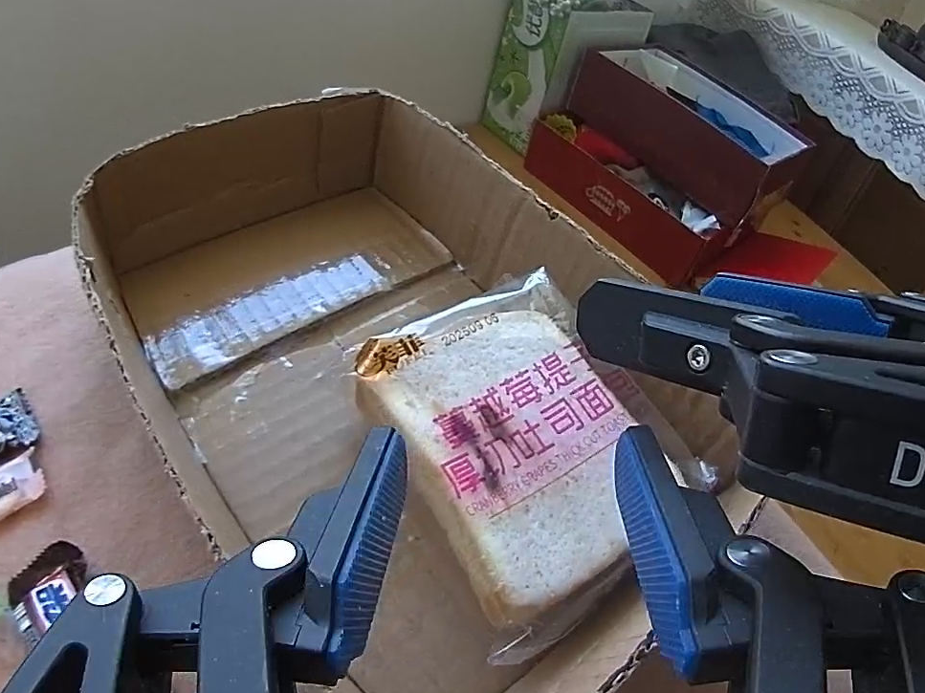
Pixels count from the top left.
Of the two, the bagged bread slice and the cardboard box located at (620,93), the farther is the cardboard box.
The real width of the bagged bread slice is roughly 7cm.
